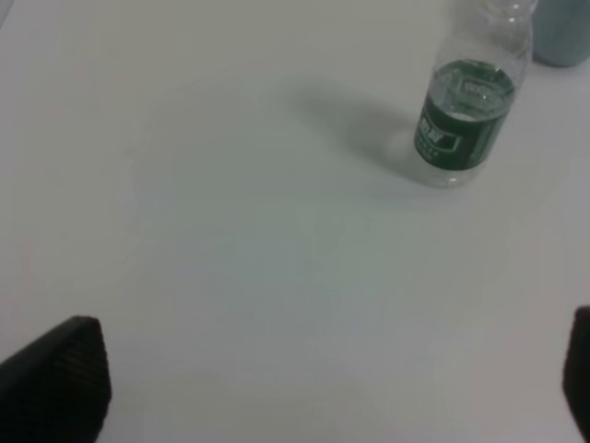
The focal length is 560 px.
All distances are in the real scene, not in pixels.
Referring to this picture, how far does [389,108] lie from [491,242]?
0.147 metres

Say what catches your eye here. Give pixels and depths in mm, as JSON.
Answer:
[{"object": "teal cup", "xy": [565, 31], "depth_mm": 475}, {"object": "bottle", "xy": [466, 112], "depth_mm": 349}]

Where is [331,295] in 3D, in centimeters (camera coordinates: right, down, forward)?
(2.0, 4.6, 36.5)

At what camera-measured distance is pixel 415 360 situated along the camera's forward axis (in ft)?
1.116

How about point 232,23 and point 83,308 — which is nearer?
point 83,308

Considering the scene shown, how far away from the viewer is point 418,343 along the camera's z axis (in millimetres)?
347

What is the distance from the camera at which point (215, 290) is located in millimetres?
363

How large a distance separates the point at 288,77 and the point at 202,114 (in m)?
0.086

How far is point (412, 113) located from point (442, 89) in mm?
119

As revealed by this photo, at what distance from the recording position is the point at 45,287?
1.171 feet

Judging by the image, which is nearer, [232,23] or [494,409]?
[494,409]

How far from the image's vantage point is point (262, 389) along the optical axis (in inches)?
12.74

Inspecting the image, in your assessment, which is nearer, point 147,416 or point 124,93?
point 147,416

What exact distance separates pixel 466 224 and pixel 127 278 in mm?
238

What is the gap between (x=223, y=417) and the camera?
1.025 ft

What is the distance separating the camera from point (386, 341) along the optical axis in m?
0.347

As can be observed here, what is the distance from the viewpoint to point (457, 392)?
0.329 metres

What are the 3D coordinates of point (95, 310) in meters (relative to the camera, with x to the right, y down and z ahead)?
(-0.127, 0.053, 0.349)
